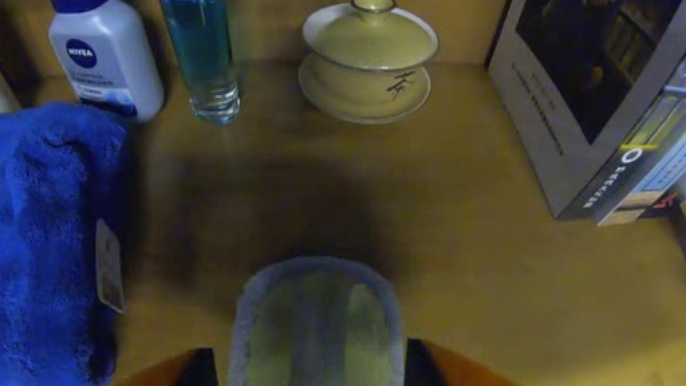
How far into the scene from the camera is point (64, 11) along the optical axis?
0.206 m

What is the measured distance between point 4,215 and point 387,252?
195 millimetres

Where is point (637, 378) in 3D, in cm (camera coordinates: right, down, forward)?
(16.3, 11.8, 17.1)

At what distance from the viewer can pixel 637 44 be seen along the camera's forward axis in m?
0.155

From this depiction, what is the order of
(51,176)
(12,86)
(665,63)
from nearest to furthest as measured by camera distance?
1. (665,63)
2. (51,176)
3. (12,86)

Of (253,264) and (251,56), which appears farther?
(251,56)

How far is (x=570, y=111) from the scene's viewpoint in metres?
0.220

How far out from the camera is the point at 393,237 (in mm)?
231

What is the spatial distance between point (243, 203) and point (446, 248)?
4.62 inches

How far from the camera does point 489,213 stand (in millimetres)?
241

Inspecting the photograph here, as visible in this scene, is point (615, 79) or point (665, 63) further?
point (615, 79)

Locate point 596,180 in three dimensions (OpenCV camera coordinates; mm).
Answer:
(140, -6, 208)

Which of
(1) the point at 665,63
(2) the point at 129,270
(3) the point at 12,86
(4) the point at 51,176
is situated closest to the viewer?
(1) the point at 665,63

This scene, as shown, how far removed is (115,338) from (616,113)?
0.282 meters

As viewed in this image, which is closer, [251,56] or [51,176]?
[51,176]

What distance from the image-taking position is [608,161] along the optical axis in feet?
0.634

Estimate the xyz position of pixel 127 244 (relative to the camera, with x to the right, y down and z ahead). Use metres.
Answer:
(-0.121, 0.035, 0.221)

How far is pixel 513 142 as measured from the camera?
281mm

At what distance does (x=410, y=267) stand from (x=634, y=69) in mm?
161

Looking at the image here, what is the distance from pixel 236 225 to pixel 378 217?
3.11 inches

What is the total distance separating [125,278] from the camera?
0.684ft

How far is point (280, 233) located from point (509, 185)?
0.143m

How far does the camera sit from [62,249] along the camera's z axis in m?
0.168
